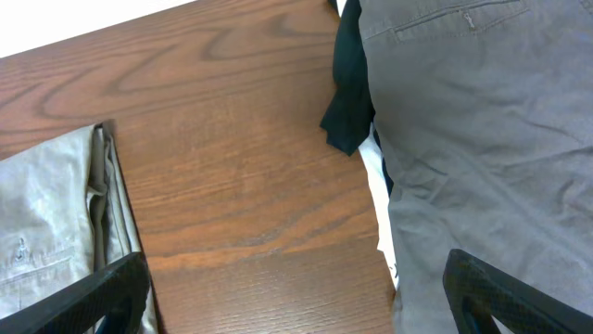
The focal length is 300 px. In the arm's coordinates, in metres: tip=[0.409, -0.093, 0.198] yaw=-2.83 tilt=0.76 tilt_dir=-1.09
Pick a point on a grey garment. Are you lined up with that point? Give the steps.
Grey garment: pixel (482, 139)
Going straight down, the gripper lands at: (328, 268)
Gap right in the image ~ 0.138 m
Gap up in the image ~ 0.106 m
Image right, in the arm's axes = (cos(yaw), sin(yaw)) = (cos(-2.83), sin(-2.83)) = (-0.952, -0.307)
Image up, in the arm's axes = (-sin(yaw), cos(yaw)) = (0.307, -0.952)
Move = gap right * image right + gap up * image up = 0.138 * (-0.952, -0.307) + 0.106 * (0.307, -0.952) = (-0.099, -0.143) m
Target = tip + move = (0.409, -0.093) + (-0.099, -0.143) = (0.310, -0.236) m
Length of the move = sqrt((-0.099)**2 + (-0.143)**2) = 0.174 m
Lined up (within 0.02 m)? 0.174 >= 0.02, so no
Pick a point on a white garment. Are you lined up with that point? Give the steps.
White garment: pixel (376, 176)
Going straight down, the gripper lands at: (328, 268)
Gap right in the image ~ 0.049 m
Gap up in the image ~ 0.084 m
Image right, in the arm's axes = (cos(yaw), sin(yaw)) = (cos(-2.83), sin(-2.83)) = (-0.952, -0.307)
Image up, in the arm's axes = (-sin(yaw), cos(yaw)) = (0.307, -0.952)
Move = gap right * image right + gap up * image up = 0.049 * (-0.952, -0.307) + 0.084 * (0.307, -0.952) = (-0.021, -0.095) m
Target = tip + move = (0.409, -0.093) + (-0.021, -0.095) = (0.388, -0.188) m
Length of the move = sqrt((-0.021)**2 + (-0.095)**2) = 0.097 m
Lined up (within 0.02 m)? 0.097 >= 0.02, so no
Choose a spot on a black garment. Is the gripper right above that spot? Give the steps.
Black garment: pixel (347, 93)
Going straight down, the gripper lands at: (328, 268)
Gap right in the image ~ 0.026 m
Gap up in the image ~ 0.173 m
Image right, in the arm's axes = (cos(yaw), sin(yaw)) = (cos(-2.83), sin(-2.83)) = (-0.952, -0.307)
Image up, in the arm's axes = (-sin(yaw), cos(yaw)) = (0.307, -0.952)
Move = gap right * image right + gap up * image up = 0.026 * (-0.952, -0.307) + 0.173 * (0.307, -0.952) = (0.028, -0.173) m
Target = tip + move = (0.409, -0.093) + (0.028, -0.173) = (0.437, -0.266) m
Length of the move = sqrt(0.028**2 + (-0.173)**2) = 0.175 m
Lined up (within 0.02 m)? 0.175 >= 0.02, so no
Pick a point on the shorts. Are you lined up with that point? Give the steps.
Shorts: pixel (46, 213)
Going straight down, the gripper lands at: (328, 268)
Gap right in the image ~ -0.334 m
Gap up in the image ~ 0.057 m
Image right, in the arm's axes = (cos(yaw), sin(yaw)) = (cos(-2.83), sin(-2.83)) = (-0.952, -0.307)
Image up, in the arm's axes = (-sin(yaw), cos(yaw)) = (0.307, -0.952)
Move = gap right * image right + gap up * image up = -0.334 * (-0.952, -0.307) + 0.057 * (0.307, -0.952) = (0.335, 0.048) m
Target = tip + move = (0.409, -0.093) + (0.335, 0.048) = (0.744, -0.045) m
Length of the move = sqrt(0.335**2 + 0.048**2) = 0.338 m
Lined up (within 0.02 m)? 0.338 >= 0.02, so no
